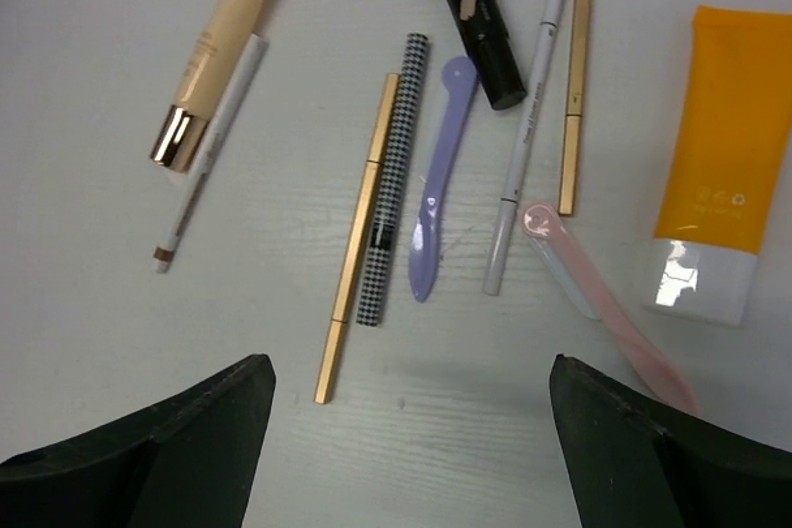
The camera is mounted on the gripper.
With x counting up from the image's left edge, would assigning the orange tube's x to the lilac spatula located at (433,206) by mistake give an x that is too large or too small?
too large
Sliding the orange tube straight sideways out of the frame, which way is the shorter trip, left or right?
right
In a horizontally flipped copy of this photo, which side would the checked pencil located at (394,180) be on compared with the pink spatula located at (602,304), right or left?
right
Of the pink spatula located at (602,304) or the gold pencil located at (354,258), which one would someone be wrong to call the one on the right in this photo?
the gold pencil
